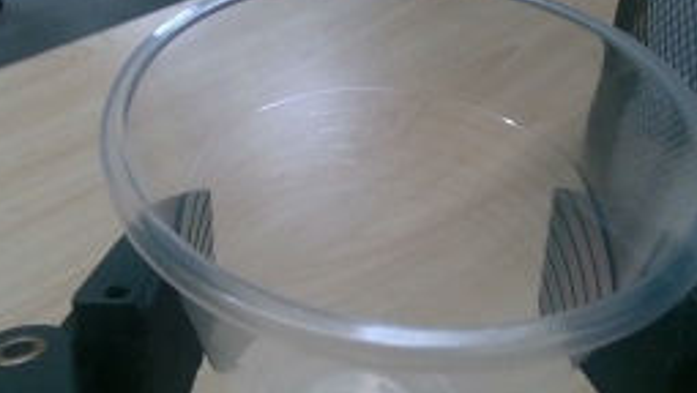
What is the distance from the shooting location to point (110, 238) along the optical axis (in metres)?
0.241

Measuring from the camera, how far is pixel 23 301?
8.61 inches

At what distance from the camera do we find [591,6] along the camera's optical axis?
390mm

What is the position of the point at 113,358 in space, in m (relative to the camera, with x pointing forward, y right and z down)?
(0.072, -0.029, 0.020)

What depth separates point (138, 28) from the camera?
1.214 ft

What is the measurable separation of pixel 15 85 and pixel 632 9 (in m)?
0.309

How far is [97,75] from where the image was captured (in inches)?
13.06

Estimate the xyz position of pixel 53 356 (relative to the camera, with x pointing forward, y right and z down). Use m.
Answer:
(0.064, -0.033, 0.018)

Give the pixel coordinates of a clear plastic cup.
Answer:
(340, 323)

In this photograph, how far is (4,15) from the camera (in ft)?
5.408

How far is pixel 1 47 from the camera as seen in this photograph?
1.520 metres

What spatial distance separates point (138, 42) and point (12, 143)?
106 mm

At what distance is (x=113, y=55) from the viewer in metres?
0.347
